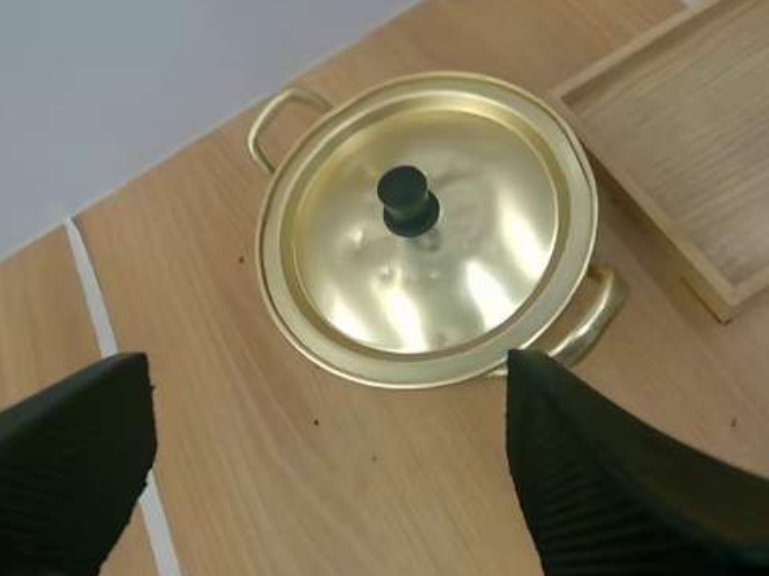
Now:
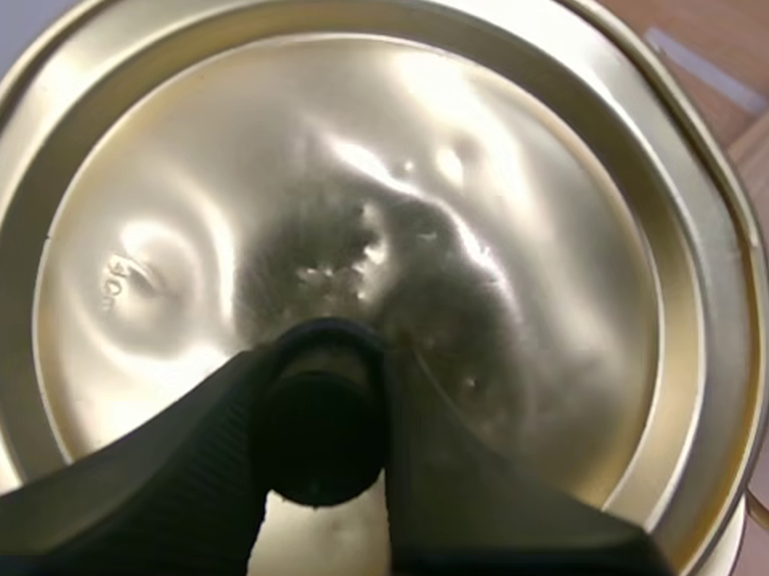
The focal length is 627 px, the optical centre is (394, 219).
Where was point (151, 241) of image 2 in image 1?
out of view
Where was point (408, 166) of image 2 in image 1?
out of view
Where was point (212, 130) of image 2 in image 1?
out of view
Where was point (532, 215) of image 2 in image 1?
out of view
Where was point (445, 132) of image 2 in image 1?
out of view
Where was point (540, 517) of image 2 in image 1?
on the gripper
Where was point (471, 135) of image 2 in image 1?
out of view
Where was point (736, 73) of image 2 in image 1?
out of view
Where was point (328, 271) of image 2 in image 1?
out of view
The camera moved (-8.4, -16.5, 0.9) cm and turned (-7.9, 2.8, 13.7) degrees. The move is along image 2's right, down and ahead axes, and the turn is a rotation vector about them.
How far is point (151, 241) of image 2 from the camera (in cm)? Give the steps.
Match in image 1: out of view, so can't triangulate
Estimated depth ≈ 15.1 cm
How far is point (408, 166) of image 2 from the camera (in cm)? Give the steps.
Match in image 1: out of view, so can't triangulate
Estimated depth ≈ 14.8 cm
